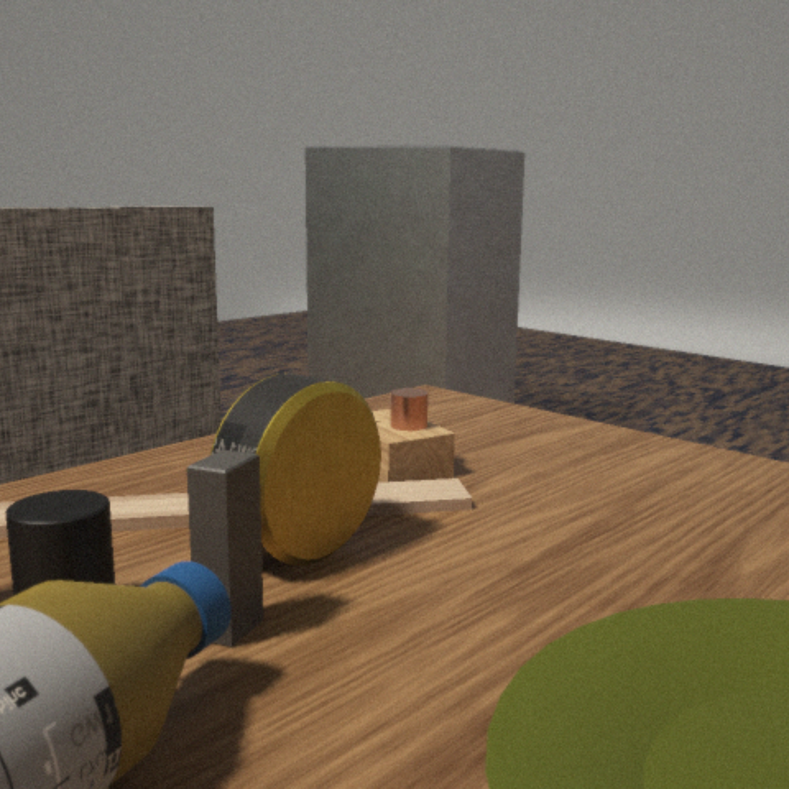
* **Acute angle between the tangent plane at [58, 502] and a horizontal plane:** 0 degrees
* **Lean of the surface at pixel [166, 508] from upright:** 89 degrees
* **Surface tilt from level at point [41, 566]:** 90 degrees
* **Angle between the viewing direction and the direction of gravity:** 76 degrees
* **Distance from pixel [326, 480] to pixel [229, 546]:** 8.2 cm
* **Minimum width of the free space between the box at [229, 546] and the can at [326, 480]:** 2.0 cm
